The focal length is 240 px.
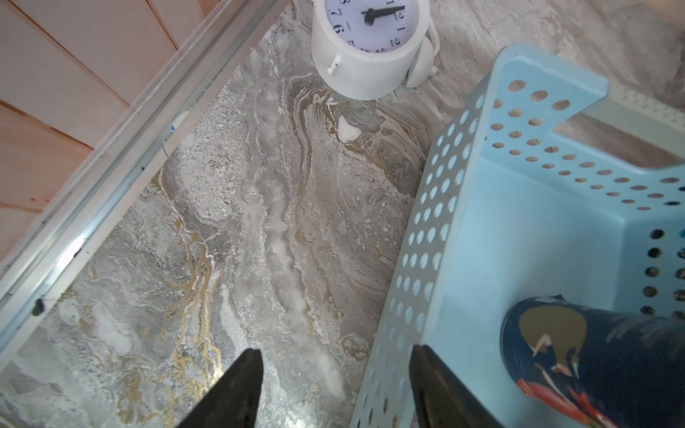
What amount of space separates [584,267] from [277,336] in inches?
10.33

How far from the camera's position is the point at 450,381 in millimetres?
71

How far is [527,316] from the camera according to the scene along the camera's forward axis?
0.572 ft

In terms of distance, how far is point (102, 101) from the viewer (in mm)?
206

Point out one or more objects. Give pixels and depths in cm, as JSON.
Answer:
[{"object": "basket", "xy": [426, 241], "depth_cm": 13.0}]

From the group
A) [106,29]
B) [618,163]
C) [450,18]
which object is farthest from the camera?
[450,18]

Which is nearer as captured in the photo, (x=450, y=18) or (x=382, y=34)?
(x=382, y=34)

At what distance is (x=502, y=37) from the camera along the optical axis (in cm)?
22.9

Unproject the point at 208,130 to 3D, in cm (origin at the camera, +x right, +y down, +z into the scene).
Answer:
(-10.0, -6.5, 18.9)

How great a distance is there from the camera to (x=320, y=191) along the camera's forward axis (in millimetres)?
191

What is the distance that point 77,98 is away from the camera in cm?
18.9

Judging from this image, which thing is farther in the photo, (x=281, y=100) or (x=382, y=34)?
(x=281, y=100)

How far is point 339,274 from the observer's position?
18.5cm

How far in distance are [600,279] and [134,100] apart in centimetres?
44.9

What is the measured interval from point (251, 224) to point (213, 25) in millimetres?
206

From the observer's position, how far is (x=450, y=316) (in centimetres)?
18.9

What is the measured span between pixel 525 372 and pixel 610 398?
0.178 feet

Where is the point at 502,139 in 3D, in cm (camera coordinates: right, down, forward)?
(12.0, -5.3, 17.2)
